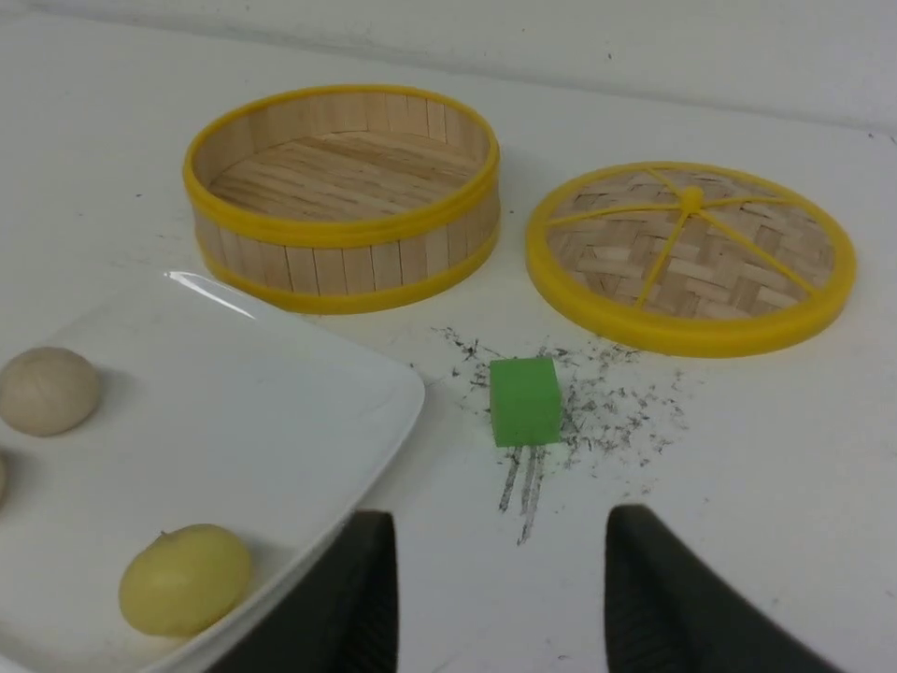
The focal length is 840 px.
Width of the cube greater than 3 inches? Yes or no?
No
Could you tell me how far apart the plate at <245, 433> and the basket at <340, 174> really are?
10.0 inches
Could you check which is nearer to the camera, the basket at <340, 174> or the plate?
The plate
Depth reading at the cube?
17.6 inches
